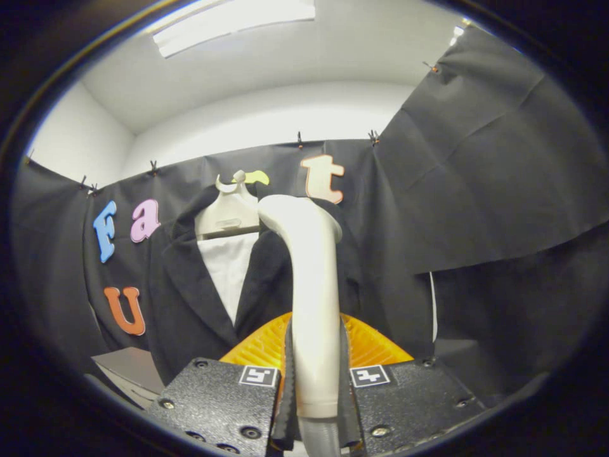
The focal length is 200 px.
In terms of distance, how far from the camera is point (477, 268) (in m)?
0.466

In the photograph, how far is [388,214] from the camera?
837mm

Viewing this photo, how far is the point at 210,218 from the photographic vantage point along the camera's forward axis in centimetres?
34.9

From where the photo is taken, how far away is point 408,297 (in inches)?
27.74

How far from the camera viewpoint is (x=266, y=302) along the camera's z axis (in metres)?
0.270

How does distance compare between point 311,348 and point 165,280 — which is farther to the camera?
point 165,280

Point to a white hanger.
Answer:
(229, 212)

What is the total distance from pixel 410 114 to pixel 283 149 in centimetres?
62.0

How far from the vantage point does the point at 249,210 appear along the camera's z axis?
0.352 meters

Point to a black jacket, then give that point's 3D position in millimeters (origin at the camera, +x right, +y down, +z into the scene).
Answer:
(186,298), at (-187, 124, 263)

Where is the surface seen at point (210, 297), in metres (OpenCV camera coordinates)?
(-0.147, 0.120, 0.273)

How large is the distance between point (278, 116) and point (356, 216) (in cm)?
84.9

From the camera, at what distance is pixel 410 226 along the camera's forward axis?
0.729 meters

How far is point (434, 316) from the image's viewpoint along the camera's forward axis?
26.55 inches

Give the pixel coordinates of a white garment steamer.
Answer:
(312, 298)

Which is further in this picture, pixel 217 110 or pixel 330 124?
pixel 217 110

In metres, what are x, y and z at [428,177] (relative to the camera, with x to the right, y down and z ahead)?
(0.421, -0.205, 0.587)

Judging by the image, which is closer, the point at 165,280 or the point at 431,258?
the point at 165,280

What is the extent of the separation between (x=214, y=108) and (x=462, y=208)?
1.639m

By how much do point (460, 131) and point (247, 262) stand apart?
0.664m
